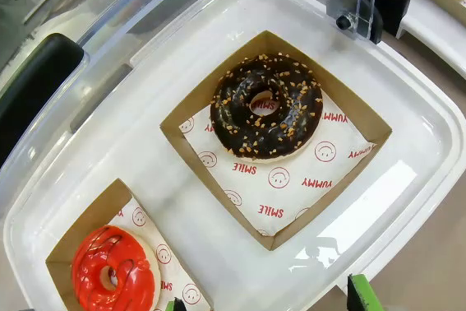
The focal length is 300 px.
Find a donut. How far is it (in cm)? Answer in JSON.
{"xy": [269, 137], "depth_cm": 21.9}
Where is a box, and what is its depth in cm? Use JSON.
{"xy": [375, 130], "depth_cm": 22.0}
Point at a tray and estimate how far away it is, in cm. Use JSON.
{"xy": [260, 290], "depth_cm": 23.5}
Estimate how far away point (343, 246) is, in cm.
22.3
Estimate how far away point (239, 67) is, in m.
0.241
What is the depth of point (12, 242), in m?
0.290
